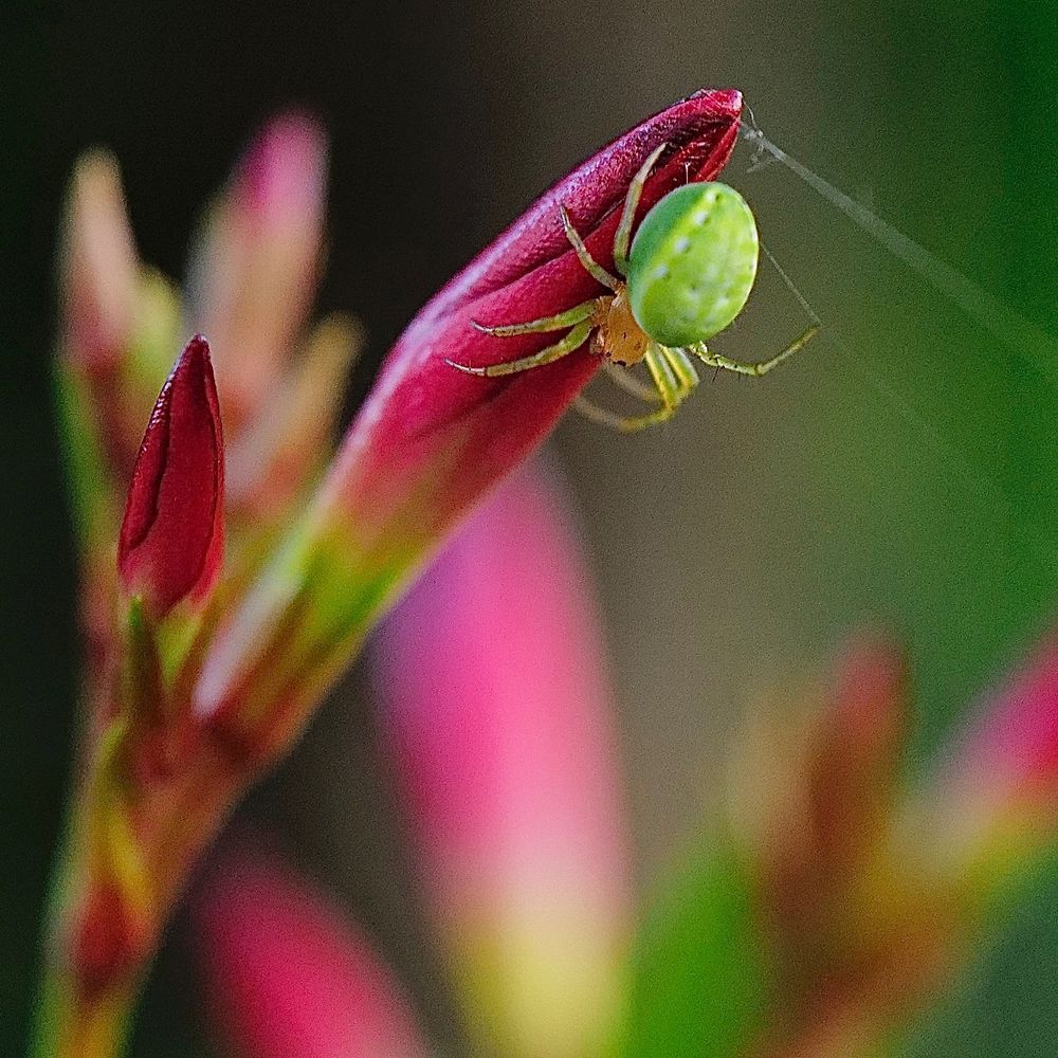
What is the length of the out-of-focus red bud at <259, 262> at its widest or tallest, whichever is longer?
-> 1.2 cm.
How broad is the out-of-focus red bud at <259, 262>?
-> 0.5 cm.
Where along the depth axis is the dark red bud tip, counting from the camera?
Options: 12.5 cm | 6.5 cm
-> 6.5 cm
